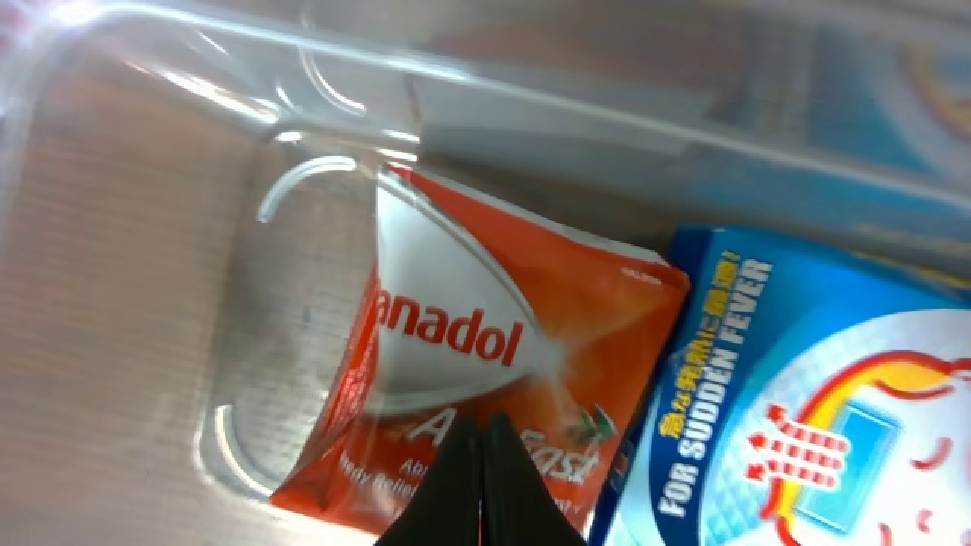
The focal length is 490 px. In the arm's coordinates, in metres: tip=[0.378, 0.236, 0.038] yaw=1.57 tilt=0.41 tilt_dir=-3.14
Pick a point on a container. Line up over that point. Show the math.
Container: at (210, 119)
Where the gripper would land: (481, 388)
Error right in the picture ≈ -0.076 m
Error up in the picture ≈ 0.077 m
Picture right, in the arm's axes = (cos(yaw), sin(yaw)) = (cos(1.57), sin(1.57)) = (0.001, 1.000)
Picture up, in the arm's axes = (-sin(yaw), cos(yaw)) = (-1.000, 0.001)
Move = error right × picture right + error up × picture up = -0.076 × (0.001, 1.000) + 0.077 × (-1.000, 0.001) = (-0.077, -0.076) m
Goal = tip + move = (0.378, 0.236) + (-0.077, -0.076) = (0.301, 0.160) m
Length of the move = √((-0.077)² + (-0.076)²) = 0.108 m
Lined up before the move (within 0.02 m)? 0.108 ≥ 0.02, so no
